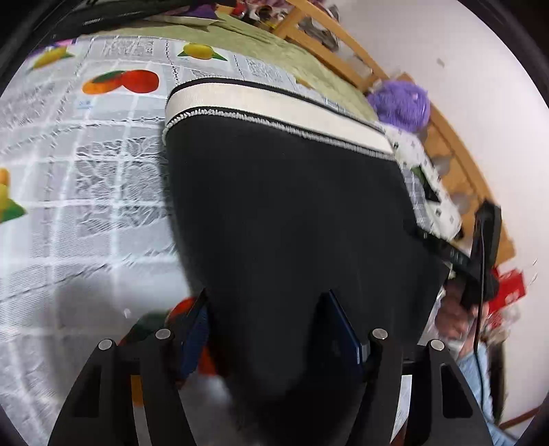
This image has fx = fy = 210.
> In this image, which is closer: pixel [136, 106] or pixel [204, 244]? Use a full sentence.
Between pixel [136, 106] and pixel [204, 244], the one more in the foreground is pixel [204, 244].
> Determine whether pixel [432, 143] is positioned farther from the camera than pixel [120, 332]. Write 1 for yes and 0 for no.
1
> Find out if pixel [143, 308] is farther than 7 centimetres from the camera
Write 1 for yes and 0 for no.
1
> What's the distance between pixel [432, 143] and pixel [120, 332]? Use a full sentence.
A straight line from pixel [432, 143] to pixel [120, 332] would be 144.7 centimetres long.
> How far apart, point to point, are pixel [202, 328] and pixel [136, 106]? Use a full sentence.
The straight-line distance between pixel [202, 328] and pixel [136, 106] is 17.9 centimetres.
